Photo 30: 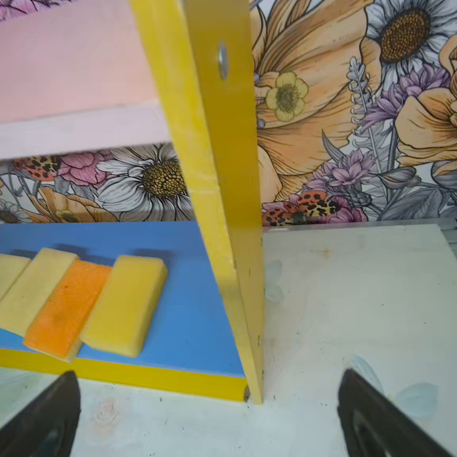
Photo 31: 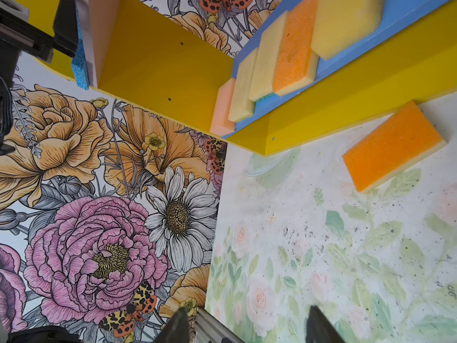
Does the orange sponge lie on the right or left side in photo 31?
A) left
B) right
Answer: B
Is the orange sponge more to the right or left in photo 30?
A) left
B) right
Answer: A
